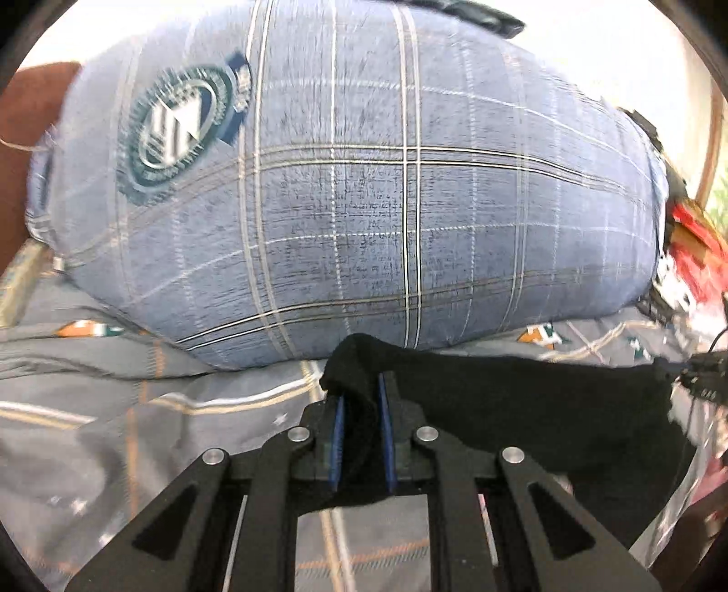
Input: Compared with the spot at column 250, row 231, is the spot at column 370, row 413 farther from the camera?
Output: Nope
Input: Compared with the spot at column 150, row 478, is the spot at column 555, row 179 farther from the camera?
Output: Yep
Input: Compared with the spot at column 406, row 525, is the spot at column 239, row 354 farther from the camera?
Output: Yep
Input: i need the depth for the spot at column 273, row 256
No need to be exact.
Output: 246 mm
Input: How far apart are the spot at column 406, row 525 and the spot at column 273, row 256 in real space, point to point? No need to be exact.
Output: 269 mm
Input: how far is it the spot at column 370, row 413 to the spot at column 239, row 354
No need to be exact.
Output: 217 mm
